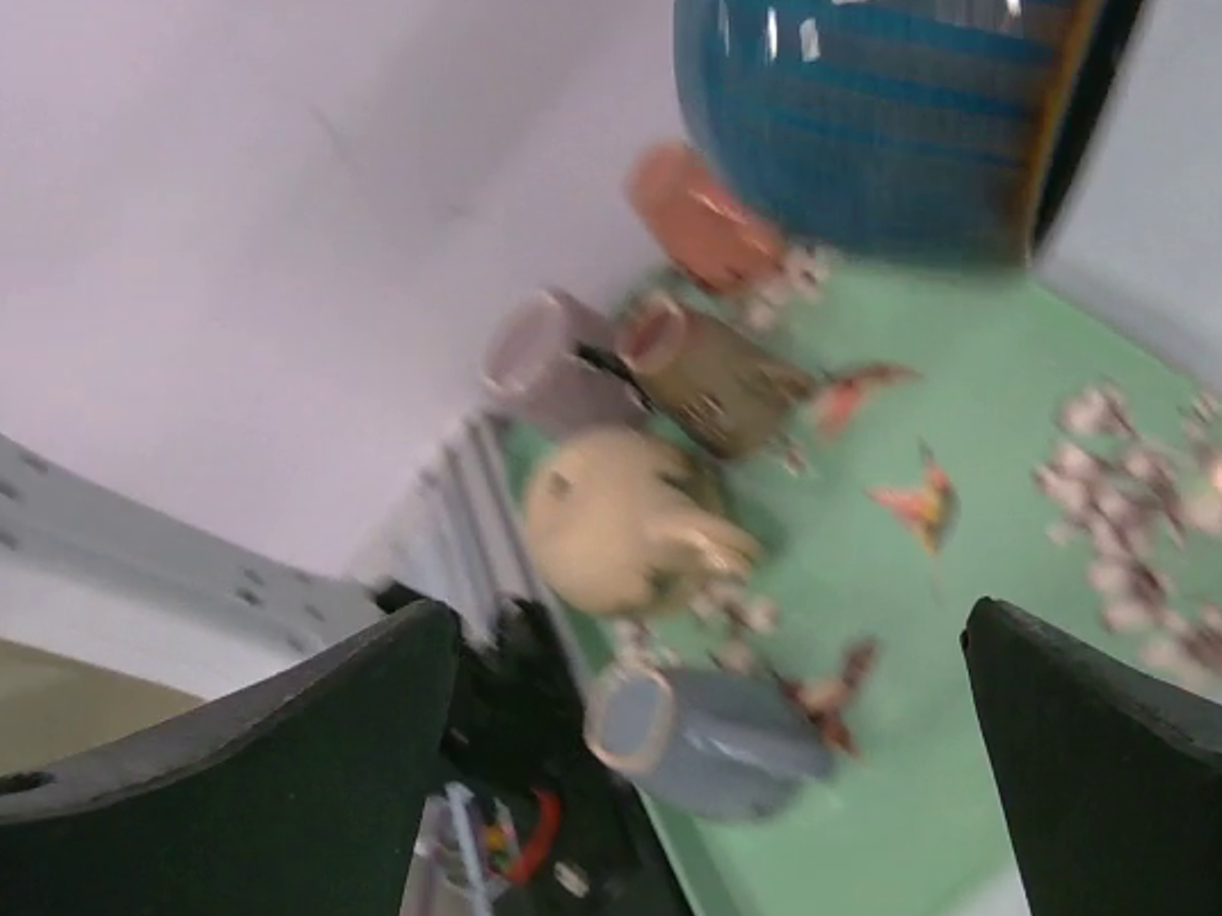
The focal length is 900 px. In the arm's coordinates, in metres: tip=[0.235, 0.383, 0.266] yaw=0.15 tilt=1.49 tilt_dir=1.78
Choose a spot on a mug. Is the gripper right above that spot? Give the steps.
Mug: pixel (889, 92)
Where the gripper would land: (1147, 870)
Error right in the picture ≈ 0.058 m (measured parallel to the ground, though from here the point appears left of the landing spot)
Error up in the picture ≈ 0.055 m
Picture right, in the arm's axes = (cos(yaw), sin(yaw)) = (cos(0.15), sin(0.15)) = (0.989, 0.149)
Picture up, in the arm's axes = (-sin(yaw), cos(yaw)) = (-0.149, 0.989)
Move = error right × picture right + error up × picture up = 0.058 × (0.989, 0.149) + 0.055 × (-0.149, 0.989) = (0.049, 0.063) m
Goal = tip + move = (0.235, 0.383) + (0.049, 0.063) = (0.284, 0.446) m
Length of the move = √(0.049² + 0.063²) = 0.080 m
Lined up (within 0.02 m)? 0.080 ≥ 0.02, so no
